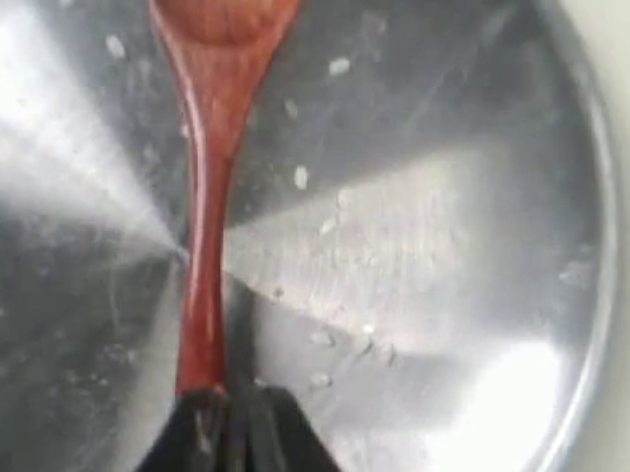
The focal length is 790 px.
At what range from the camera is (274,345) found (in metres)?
0.198

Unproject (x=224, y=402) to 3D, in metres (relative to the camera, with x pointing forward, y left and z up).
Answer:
(0.110, 0.013, -0.023)

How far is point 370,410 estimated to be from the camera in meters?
0.200

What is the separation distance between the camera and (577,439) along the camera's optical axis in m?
0.203

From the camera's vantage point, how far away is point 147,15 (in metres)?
0.192

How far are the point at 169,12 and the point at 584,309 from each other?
0.405ft

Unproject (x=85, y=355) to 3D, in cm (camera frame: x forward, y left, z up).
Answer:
(19.3, 5.7, -3.0)

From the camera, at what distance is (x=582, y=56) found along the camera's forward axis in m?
0.206

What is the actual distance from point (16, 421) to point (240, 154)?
0.086 metres

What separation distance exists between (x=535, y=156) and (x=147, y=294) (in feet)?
0.331

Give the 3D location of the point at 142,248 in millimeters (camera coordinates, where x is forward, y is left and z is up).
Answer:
(196, 43, -3)

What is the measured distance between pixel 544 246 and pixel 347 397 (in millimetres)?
61

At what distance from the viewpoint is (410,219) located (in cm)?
20.3

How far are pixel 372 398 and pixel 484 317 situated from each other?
0.035m

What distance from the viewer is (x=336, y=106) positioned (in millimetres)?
199

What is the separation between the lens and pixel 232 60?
0.190 meters

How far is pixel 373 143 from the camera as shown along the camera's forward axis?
201mm

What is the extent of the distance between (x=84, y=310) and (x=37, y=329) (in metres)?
0.012
